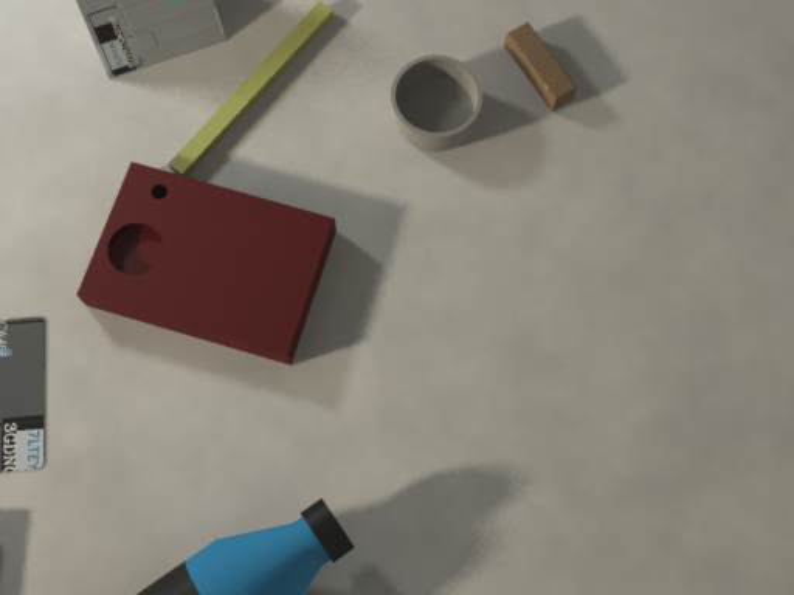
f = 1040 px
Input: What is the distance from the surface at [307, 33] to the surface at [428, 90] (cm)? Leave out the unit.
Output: 8.3
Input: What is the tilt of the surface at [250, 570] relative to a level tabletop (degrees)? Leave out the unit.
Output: 24
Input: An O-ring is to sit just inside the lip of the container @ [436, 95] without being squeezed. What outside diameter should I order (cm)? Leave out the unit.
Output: 4.8
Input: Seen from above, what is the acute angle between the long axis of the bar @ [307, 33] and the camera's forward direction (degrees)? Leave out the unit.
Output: 37
